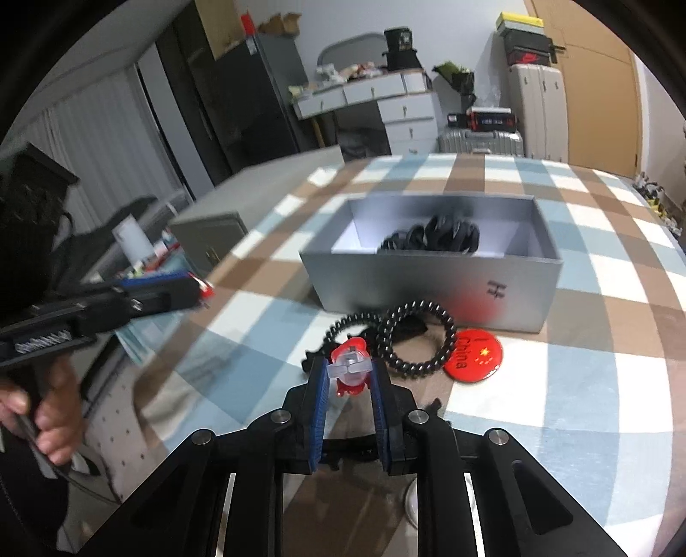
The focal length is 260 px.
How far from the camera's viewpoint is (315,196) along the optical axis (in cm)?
48.0

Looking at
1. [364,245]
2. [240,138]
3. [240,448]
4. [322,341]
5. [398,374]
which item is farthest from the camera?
[240,138]

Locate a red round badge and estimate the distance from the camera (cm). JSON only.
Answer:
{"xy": [472, 355], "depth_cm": 15.7}

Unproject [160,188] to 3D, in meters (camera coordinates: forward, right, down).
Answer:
(2.497, -2.404, -1.375)

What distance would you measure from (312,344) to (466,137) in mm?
1375

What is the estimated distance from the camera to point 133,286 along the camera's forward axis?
0.338ft

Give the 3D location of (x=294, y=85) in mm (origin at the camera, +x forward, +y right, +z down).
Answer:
(1572, -448, -1685)

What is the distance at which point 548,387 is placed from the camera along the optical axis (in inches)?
5.02

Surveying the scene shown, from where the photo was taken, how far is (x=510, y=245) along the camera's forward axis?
21.4 cm

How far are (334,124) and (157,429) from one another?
7.696 feet

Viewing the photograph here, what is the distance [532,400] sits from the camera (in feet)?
0.413

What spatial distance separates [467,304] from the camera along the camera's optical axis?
16.6cm

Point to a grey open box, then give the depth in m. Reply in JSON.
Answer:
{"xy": [429, 278], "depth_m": 0.165}

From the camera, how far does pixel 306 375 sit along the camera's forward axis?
191 mm

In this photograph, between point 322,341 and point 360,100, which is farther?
point 360,100

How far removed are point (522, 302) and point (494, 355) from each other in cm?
3.9

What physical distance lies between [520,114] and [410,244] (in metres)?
1.622

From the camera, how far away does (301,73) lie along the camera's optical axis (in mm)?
1599

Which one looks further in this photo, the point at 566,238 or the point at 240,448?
the point at 566,238
